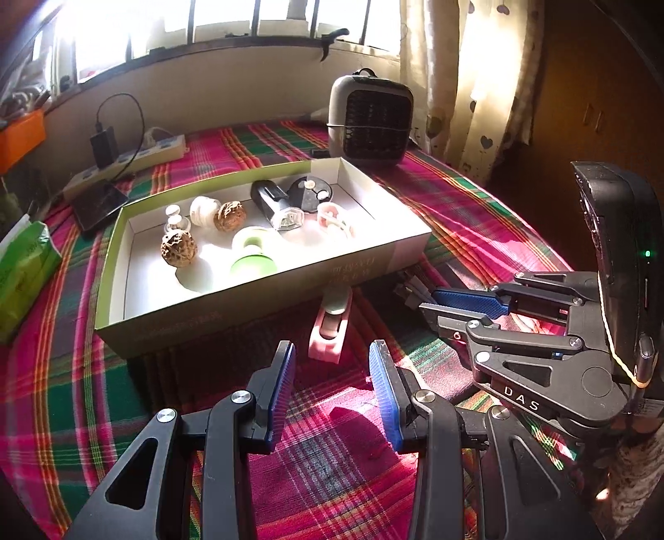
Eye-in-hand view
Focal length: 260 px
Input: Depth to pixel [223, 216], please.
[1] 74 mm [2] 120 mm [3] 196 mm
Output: [3] 196 mm
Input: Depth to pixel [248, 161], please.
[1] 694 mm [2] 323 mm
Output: [2] 323 mm
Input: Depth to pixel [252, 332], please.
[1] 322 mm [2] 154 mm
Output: [2] 154 mm
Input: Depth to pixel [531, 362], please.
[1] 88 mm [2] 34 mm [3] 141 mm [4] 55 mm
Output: [1] 88 mm
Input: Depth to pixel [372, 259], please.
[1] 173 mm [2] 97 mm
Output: [1] 173 mm
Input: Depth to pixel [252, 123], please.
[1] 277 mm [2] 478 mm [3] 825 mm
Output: [2] 478 mm
